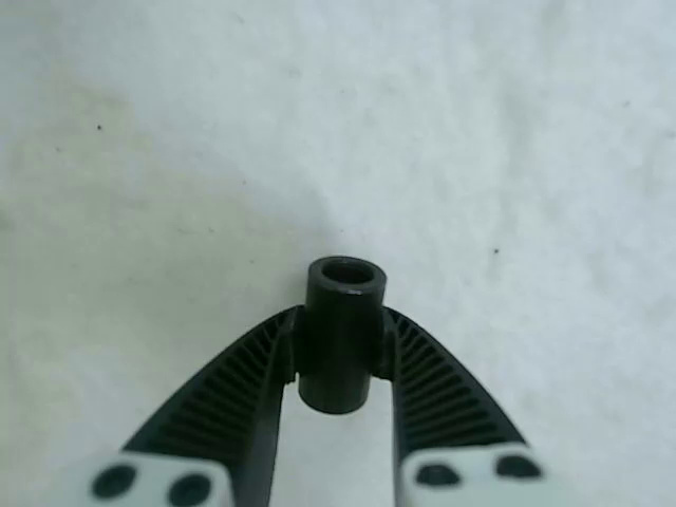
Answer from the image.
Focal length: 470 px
Q: For this image, determine the depth of the black sleeve at (343, 333). [centimeters]
A: 11.4 cm
Q: For this image, determine the depth of pixel (517, 289). [centimeters]
A: 13.2 cm
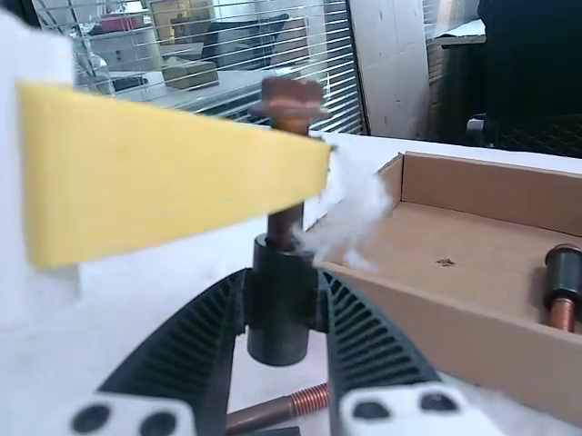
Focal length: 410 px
Q: For this image, determine the depth of pixel (398, 292). [centimeters]
A: 18.7 cm
Q: For this image, determine the depth of the black sleeve at (280, 301). [centimeters]
A: 11.4 cm
